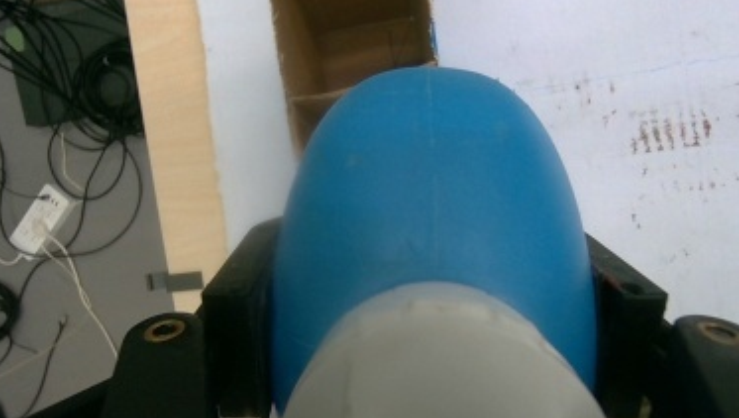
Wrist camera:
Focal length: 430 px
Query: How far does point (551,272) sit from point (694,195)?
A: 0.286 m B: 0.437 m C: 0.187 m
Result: B
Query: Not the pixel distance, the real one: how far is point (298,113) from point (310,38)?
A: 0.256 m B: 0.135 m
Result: B
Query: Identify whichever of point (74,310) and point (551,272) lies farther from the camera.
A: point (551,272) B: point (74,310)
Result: B
